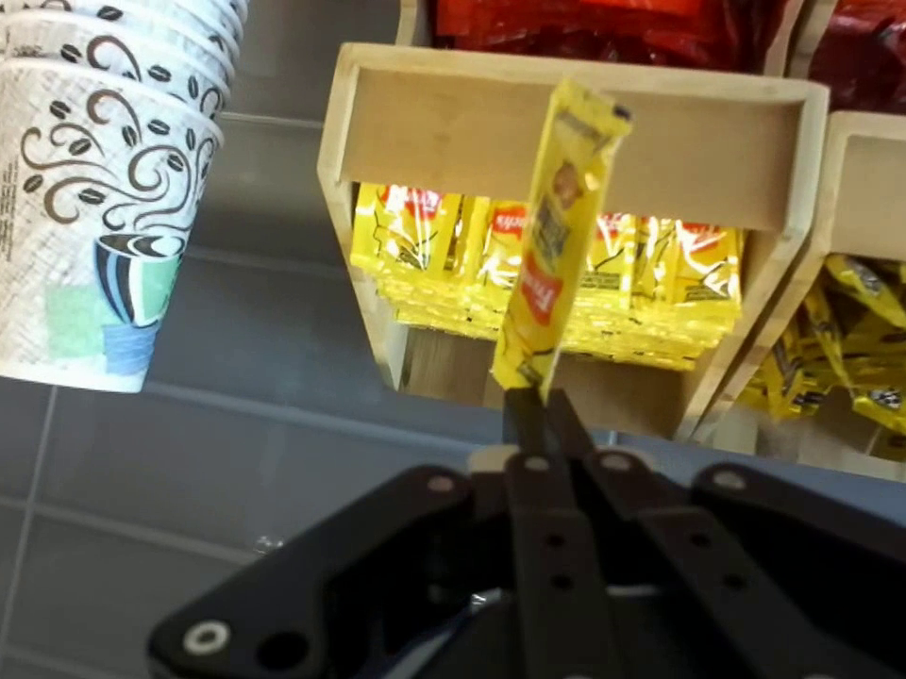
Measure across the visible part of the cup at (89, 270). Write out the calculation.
Real size ~ 11.5 cm
Opposite edges: (75, 385), (114, 76)
Apparent size = sqrt((114 - 75)**2 + (385 - 76)**2) = 311 px
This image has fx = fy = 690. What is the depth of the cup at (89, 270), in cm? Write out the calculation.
Depth = focal length * real size / apparent size = 690 * 11.5 / 311 = 25.5 cm
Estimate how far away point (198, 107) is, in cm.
27.6
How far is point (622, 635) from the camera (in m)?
0.084
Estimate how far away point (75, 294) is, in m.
0.255
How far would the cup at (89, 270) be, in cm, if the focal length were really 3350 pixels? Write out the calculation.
Depth = focal length * real size / apparent size = 3350 * 11.5 / 311 = 123.9 cm
